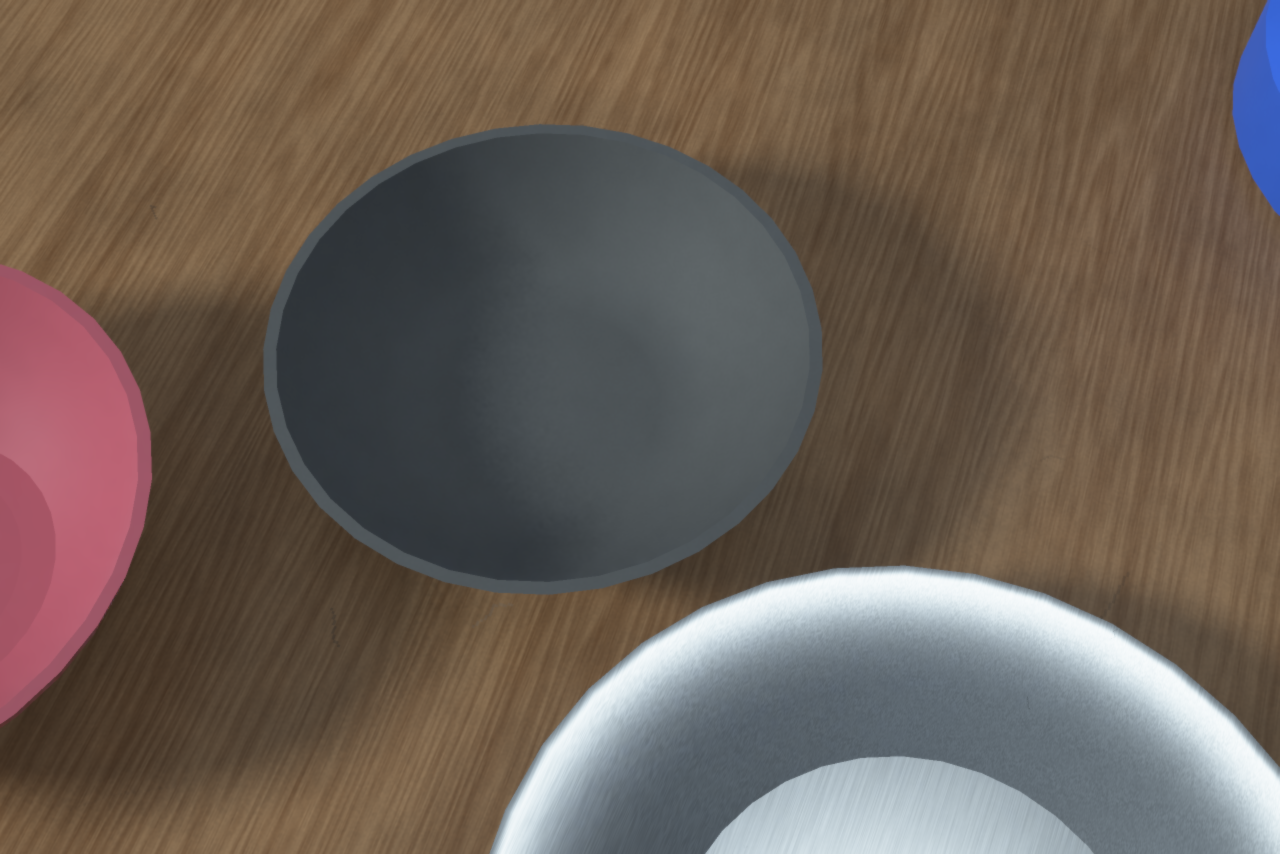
closest to lens, pixel column 640, row 810 or the bowl @ column 542, row 359	Pixel column 640, row 810.
depth to pixel column 634, row 708	34.6 cm.
range to pixel column 711, row 157	44.4 cm.
pixel column 640, row 810–the bowl @ column 542, row 359 distance	12.1 cm.
